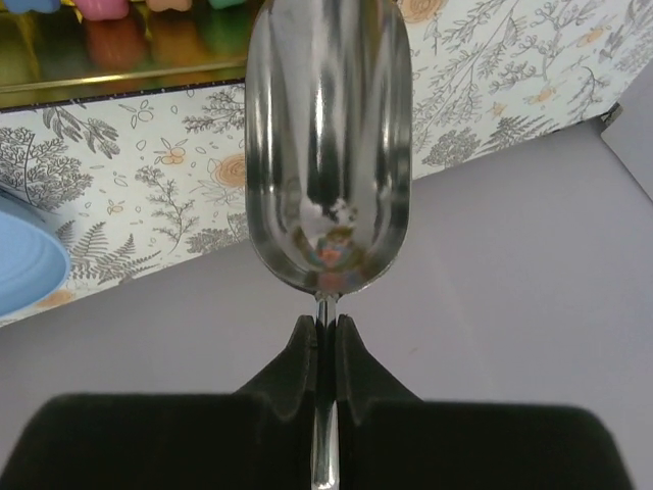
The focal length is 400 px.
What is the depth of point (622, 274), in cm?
40.1
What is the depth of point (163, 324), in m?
0.42
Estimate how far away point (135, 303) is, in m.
0.43
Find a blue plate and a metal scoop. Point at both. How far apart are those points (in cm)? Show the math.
Blue plate: at (35, 260), depth: about 30.1 cm
Metal scoop: at (330, 77), depth: about 12.8 cm
Offset across the image: about 23.1 cm
Depth offset = 30.1 - 12.8 = 17.3 cm
Distance = sqrt(offset across the image^2 + depth offset^2) = sqrt(23.1^2 + 17.3^2) = 28.9 cm
